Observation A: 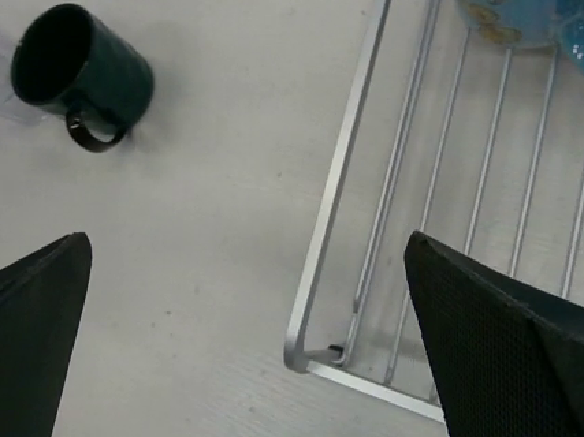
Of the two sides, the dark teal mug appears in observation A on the left.
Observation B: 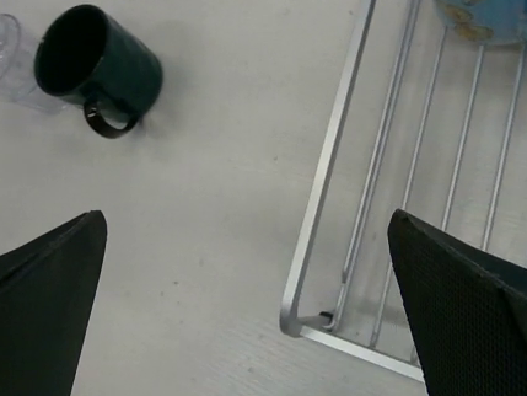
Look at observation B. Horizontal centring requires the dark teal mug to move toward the right.
